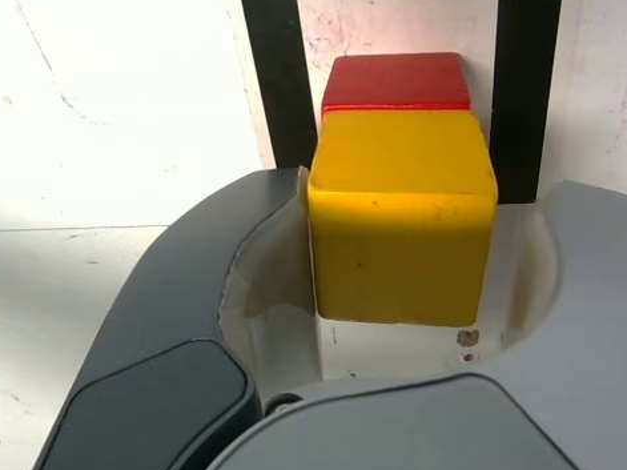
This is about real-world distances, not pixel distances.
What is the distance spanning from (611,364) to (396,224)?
52mm

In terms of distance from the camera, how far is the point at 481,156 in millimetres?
115

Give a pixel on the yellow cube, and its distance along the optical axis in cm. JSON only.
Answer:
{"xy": [402, 223], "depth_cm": 10.8}

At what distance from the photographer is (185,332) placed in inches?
3.01

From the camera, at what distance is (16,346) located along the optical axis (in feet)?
0.99

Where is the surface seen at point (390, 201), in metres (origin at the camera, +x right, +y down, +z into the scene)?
(0.016, -0.007, 0.107)

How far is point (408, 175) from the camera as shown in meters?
0.11

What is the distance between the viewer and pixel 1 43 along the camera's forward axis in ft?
0.60

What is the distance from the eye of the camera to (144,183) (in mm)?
215

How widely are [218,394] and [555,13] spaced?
0.495ft

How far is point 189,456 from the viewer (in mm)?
61

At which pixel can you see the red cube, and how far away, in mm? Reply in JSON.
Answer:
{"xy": [397, 81], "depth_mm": 150}

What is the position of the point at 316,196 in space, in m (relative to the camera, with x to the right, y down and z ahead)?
(0.001, -0.008, 0.109)

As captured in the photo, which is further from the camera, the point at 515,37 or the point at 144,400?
the point at 515,37

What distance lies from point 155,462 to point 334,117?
0.10 meters

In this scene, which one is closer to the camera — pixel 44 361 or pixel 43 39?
pixel 43 39

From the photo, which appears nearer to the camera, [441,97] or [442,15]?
[441,97]

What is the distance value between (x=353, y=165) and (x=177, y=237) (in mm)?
42

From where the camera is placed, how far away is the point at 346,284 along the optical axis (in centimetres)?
11.9
